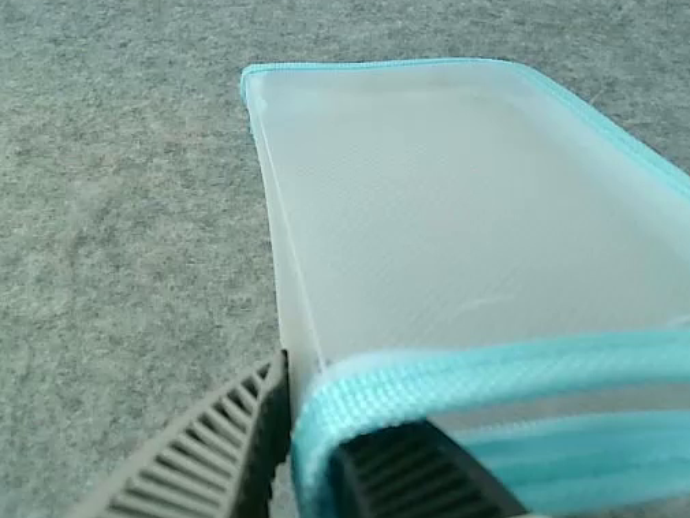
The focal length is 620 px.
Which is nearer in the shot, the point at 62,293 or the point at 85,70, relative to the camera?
the point at 62,293

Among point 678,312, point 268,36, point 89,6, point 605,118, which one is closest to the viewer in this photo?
point 678,312

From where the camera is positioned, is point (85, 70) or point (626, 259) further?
point (85, 70)

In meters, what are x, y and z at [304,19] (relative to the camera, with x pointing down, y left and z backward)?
(-0.133, 0.023, -0.347)

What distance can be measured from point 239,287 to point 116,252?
0.185 ft

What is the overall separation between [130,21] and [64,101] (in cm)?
7.1

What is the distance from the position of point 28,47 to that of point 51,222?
136mm

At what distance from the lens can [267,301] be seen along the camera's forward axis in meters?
0.237

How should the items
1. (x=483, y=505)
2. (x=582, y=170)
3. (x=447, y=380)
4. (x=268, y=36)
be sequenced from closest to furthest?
(x=483, y=505) < (x=447, y=380) < (x=582, y=170) < (x=268, y=36)

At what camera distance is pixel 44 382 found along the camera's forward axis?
0.224m

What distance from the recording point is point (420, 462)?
0.315 feet

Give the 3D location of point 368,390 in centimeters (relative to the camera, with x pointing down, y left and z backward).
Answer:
(2.2, -0.4, -10.5)

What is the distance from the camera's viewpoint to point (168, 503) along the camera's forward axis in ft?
0.286

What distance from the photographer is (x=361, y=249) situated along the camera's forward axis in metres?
0.212

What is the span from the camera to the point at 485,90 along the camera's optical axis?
28.0 cm

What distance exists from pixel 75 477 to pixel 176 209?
11.5cm

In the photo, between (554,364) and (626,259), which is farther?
(626,259)

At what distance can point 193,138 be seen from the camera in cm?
29.5

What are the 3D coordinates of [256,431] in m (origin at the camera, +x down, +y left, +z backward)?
(0.029, 0.015, -0.104)

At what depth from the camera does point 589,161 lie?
0.246 m

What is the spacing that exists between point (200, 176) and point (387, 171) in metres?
0.090

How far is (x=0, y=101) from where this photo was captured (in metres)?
0.320

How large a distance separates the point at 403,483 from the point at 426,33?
0.288m
